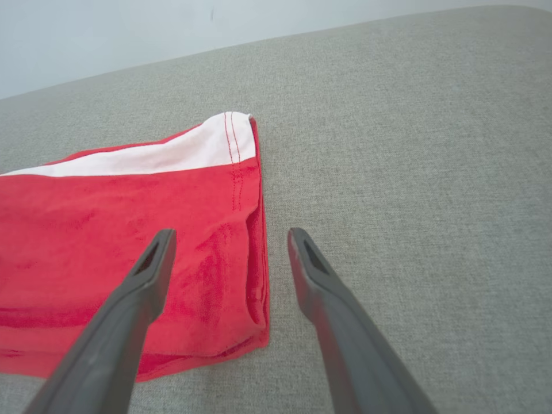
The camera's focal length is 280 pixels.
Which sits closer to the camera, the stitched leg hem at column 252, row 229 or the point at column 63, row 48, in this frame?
the stitched leg hem at column 252, row 229
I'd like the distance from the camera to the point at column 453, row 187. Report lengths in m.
approximately 0.169 m
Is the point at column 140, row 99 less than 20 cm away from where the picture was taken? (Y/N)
N
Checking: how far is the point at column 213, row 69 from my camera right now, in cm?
approximately 29.6 cm
